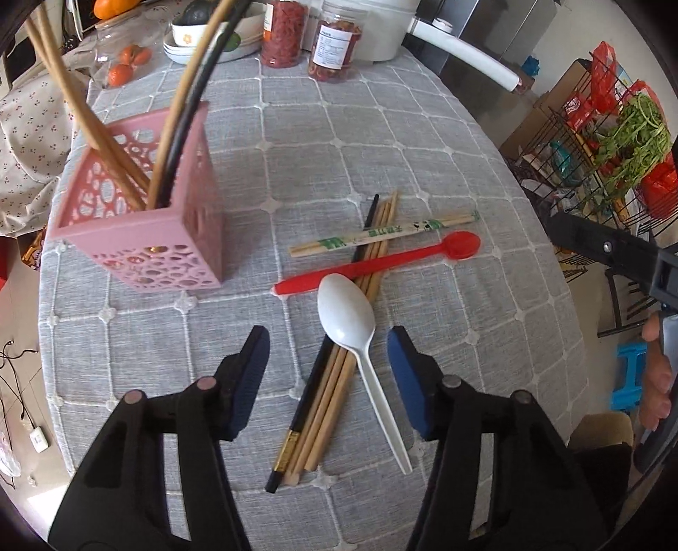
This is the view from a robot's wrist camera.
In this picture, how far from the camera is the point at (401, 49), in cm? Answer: Approximately 37.9 cm.
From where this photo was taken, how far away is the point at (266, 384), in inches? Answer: It's 6.0 in away.
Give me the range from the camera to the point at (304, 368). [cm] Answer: Around 16.1 cm.
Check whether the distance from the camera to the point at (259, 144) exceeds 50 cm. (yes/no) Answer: No
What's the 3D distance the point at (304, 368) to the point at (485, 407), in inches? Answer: My estimate is 4.7 in.
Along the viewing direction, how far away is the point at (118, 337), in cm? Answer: 14.0 cm from the camera.
